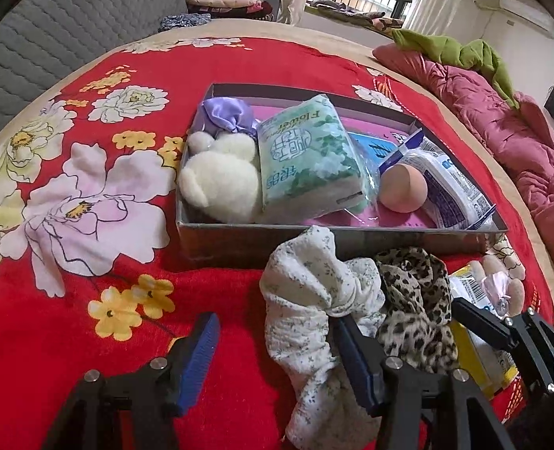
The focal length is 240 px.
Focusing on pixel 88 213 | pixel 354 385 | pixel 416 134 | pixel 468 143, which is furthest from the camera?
pixel 468 143

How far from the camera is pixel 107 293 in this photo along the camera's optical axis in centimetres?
9.0

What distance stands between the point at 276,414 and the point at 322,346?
41mm

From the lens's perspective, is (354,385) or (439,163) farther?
(439,163)

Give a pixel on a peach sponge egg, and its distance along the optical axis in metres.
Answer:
(402, 188), 0.161 metres

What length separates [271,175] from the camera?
0.124 metres

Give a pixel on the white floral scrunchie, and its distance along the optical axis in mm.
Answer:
[312, 316], 99 mm

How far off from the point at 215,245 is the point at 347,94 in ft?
1.237

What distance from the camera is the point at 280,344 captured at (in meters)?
0.099

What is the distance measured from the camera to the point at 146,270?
0.339ft

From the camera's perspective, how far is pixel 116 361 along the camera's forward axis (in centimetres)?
8.0

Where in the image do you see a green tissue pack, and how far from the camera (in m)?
[312,163], 0.113 m

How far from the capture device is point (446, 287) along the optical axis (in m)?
0.123

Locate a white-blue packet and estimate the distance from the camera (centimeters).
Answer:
(449, 190), 16.6 centimeters

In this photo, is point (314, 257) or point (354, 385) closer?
point (354, 385)

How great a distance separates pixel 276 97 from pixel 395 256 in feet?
0.771

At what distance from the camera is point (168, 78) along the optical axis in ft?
0.940

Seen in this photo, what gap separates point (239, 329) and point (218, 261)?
0.037m

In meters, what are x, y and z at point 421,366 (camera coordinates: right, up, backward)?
(0.071, -0.066, -0.087)

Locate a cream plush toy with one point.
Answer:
[221, 182]

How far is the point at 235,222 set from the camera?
0.127 m

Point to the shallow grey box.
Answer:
[247, 245]

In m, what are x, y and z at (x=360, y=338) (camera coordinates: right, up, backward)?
(0.034, -0.045, -0.086)
